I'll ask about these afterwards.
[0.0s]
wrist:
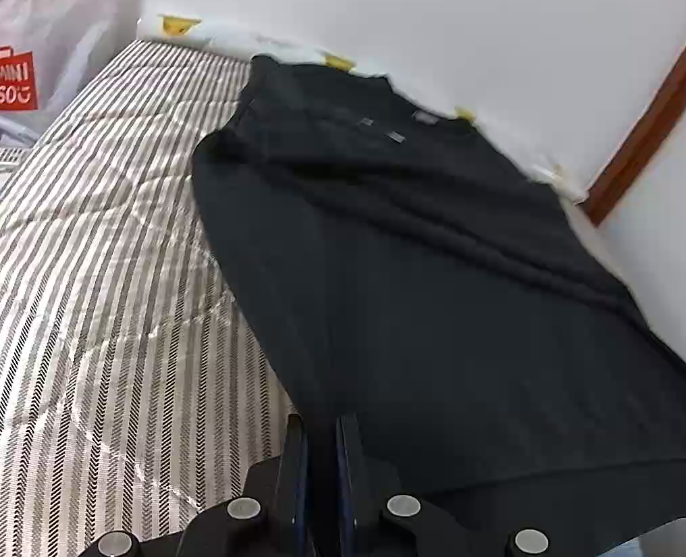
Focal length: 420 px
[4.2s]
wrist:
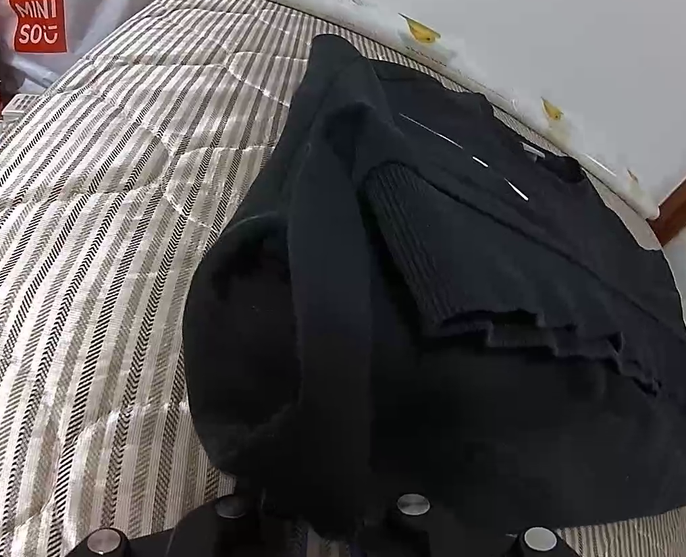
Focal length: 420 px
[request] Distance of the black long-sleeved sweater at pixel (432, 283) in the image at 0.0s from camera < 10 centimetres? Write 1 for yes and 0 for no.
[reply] 0
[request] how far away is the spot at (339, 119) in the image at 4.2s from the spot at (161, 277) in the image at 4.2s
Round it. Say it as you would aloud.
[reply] Nine centimetres
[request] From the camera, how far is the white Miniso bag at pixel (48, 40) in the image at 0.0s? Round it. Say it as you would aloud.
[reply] Thirty-seven centimetres
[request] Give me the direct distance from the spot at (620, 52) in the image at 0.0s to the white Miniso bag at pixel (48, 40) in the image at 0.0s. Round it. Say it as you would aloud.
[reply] One hundred centimetres
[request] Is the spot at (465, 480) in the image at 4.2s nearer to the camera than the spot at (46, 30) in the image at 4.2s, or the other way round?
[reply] The spot at (465, 480) in the image at 4.2s
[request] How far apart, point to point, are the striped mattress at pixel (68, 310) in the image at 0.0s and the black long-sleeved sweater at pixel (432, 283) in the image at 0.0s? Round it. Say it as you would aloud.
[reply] Twenty-four centimetres
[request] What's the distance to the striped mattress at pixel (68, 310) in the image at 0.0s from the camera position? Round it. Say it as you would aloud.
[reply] Eighteen centimetres
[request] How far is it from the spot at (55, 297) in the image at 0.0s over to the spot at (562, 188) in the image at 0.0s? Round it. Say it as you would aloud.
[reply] Eighty-nine centimetres
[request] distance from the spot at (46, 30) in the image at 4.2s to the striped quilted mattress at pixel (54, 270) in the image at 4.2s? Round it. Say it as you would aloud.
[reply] Forty-one centimetres
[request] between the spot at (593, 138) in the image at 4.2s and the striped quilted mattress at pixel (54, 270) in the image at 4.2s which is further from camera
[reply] The spot at (593, 138) in the image at 4.2s
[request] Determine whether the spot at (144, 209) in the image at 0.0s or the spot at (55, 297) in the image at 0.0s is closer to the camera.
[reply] The spot at (55, 297) in the image at 0.0s
